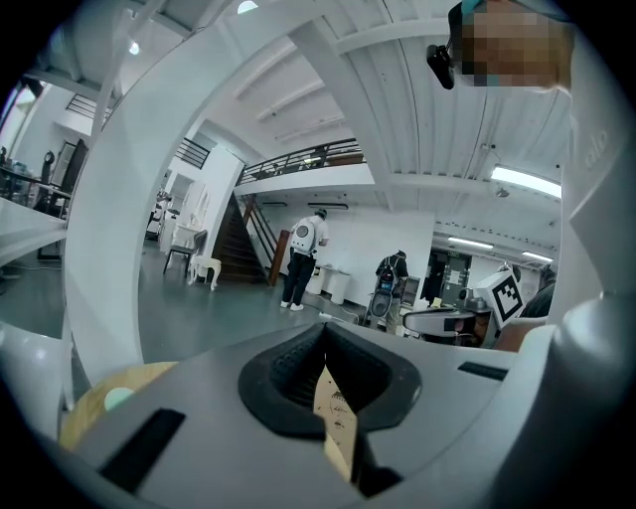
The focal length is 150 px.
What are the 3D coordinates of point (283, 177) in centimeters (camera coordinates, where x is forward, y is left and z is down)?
(371.3, 95.8, -199.1)

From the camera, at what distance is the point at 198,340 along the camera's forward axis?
931mm

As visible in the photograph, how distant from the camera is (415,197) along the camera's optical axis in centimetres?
268.2

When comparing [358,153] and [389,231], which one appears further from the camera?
[389,231]

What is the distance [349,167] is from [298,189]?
1349mm

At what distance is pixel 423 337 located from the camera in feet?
0.603

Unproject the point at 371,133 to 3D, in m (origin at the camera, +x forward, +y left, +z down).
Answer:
(1.430, -0.600, -1.377)

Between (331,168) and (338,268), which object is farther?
(338,268)

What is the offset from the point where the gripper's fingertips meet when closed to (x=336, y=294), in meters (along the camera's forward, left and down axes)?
(3.167, -0.368, 0.913)

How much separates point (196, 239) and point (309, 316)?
7.203 feet

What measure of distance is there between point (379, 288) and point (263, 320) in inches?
82.68

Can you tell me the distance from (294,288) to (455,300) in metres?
4.816

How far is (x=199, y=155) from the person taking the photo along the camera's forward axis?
3425 millimetres

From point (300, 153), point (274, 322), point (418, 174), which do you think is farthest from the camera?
point (300, 153)

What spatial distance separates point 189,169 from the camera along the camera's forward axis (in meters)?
3.210

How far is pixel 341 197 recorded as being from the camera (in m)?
3.762

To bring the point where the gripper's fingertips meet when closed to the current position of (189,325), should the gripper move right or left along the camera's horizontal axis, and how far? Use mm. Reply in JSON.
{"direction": "left", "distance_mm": 1207}

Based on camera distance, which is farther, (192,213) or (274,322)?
(192,213)

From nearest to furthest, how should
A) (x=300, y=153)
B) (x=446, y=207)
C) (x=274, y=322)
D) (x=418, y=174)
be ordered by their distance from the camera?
(x=274, y=322)
(x=418, y=174)
(x=446, y=207)
(x=300, y=153)

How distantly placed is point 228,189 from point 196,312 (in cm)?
183.2

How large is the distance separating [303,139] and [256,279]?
4947mm

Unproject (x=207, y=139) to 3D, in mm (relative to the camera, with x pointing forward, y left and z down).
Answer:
(3434, 3581, -3582)

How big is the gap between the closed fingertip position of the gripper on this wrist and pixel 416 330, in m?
0.170

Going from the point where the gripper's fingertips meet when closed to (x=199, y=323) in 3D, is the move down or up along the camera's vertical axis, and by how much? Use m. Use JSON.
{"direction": "down", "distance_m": 0.639}

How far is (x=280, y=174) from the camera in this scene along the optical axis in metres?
3.922

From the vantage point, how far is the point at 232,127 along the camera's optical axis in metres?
3.726

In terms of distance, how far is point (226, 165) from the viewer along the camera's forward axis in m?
2.337
